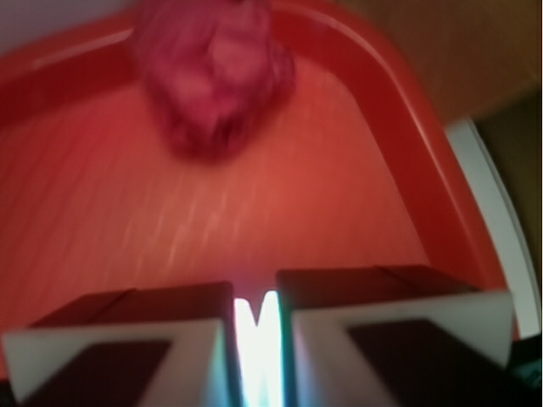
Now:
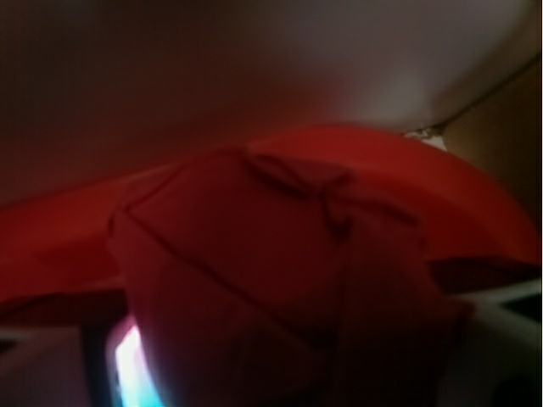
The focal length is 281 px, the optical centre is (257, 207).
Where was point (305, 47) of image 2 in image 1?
out of view
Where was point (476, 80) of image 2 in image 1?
out of view
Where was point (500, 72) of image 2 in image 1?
out of view
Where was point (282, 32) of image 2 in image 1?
out of view
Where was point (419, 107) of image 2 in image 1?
out of view
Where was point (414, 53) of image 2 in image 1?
out of view
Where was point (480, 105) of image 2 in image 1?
out of view
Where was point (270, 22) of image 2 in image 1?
out of view
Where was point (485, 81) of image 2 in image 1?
out of view
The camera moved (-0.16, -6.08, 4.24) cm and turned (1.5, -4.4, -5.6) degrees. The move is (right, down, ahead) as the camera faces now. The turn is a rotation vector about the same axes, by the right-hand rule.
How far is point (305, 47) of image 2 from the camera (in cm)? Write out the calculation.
Same point in image 1: out of view, so can't triangulate
Estimated depth ≈ 3.6 cm
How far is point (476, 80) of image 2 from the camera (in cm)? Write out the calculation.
Same point in image 1: out of view, so can't triangulate
Estimated depth ≈ 5.6 cm
